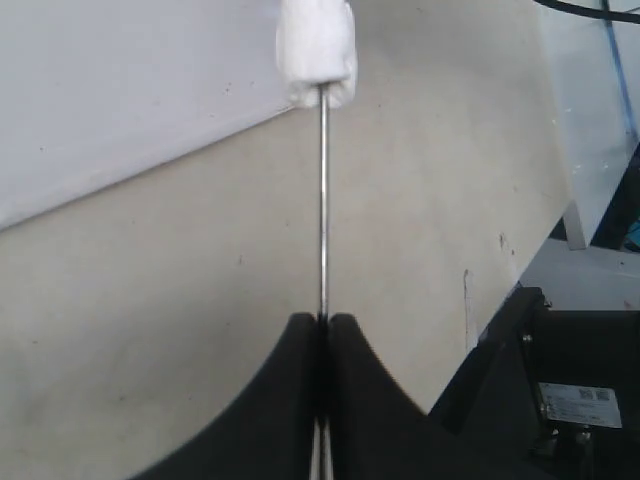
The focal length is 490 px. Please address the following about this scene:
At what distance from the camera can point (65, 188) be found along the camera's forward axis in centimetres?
17.6

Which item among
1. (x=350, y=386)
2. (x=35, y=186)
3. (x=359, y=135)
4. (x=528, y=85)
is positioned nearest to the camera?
(x=350, y=386)

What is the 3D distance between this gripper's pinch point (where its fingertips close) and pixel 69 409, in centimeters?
10.5

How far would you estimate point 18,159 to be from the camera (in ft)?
0.546

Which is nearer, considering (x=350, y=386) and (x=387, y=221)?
(x=350, y=386)

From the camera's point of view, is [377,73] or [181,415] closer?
[181,415]

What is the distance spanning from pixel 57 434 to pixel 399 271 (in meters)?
0.235

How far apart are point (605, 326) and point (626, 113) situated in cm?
122.0

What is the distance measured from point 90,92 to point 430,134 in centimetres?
29.4

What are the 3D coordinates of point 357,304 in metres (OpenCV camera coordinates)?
(0.024, 0.053, 0.304)

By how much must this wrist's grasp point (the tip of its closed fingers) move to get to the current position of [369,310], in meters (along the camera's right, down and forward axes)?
(0.031, 0.027, 0.193)

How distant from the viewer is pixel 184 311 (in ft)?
0.685

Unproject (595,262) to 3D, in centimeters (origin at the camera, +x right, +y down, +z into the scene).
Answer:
(83.0, 13.4, 149.0)

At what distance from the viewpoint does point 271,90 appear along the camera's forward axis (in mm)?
269

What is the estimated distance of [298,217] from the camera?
273mm

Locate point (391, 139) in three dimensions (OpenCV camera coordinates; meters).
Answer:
(0.054, -0.059, 0.367)

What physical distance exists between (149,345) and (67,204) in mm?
62

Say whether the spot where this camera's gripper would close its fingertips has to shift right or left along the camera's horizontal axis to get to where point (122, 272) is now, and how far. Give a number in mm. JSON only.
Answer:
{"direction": "left", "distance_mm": 77}

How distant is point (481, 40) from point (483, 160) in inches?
5.84

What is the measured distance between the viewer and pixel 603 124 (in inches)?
42.47

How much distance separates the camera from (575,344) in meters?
0.423

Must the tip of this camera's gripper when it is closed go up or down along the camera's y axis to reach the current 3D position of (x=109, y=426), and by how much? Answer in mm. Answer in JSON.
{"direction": "down", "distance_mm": 43}

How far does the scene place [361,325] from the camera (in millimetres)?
303

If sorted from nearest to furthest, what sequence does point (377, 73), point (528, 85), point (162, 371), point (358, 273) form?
point (162, 371)
point (358, 273)
point (377, 73)
point (528, 85)

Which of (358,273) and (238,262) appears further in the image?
(358,273)

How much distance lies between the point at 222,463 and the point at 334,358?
0.118ft

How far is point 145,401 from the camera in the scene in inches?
7.48
